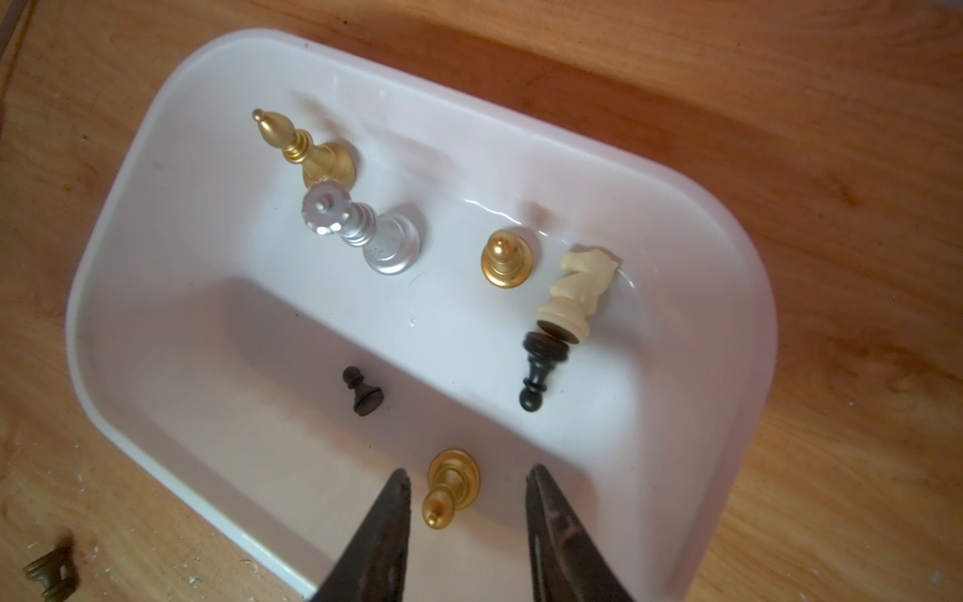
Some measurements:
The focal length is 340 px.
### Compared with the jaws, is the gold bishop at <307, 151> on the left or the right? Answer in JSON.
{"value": "left"}

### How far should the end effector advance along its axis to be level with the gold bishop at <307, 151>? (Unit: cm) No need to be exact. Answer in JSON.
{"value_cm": 12}

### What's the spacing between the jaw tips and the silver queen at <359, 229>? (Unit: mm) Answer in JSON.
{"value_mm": 98}

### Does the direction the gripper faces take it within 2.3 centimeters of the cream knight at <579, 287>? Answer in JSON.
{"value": false}

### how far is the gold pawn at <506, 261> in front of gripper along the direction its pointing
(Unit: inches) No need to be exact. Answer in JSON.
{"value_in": 3}

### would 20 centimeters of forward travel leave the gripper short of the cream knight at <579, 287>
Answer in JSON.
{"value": false}

